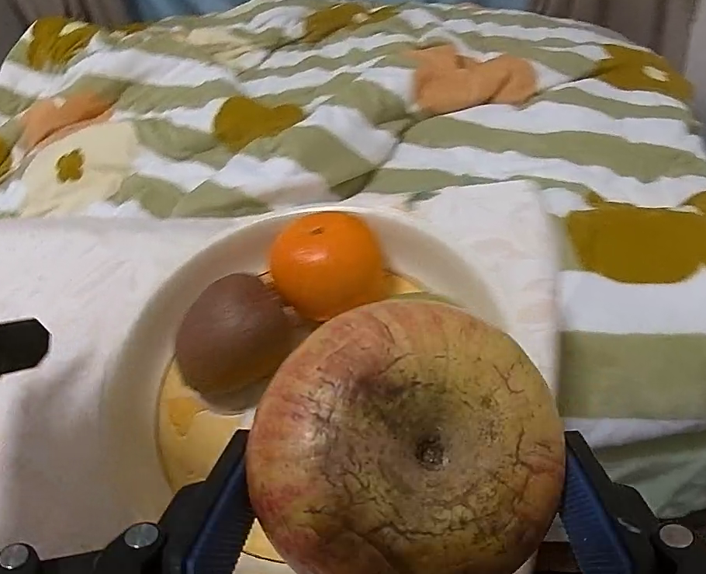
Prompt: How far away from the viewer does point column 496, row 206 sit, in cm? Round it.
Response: 28 centimetres

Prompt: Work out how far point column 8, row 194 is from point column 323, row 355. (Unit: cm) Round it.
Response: 98 centimetres

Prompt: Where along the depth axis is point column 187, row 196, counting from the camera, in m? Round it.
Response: 0.57 metres

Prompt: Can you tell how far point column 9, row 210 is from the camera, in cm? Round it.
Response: 73 centimetres

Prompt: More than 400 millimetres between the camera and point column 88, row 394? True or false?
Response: False

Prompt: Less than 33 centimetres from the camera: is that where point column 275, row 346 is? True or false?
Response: True

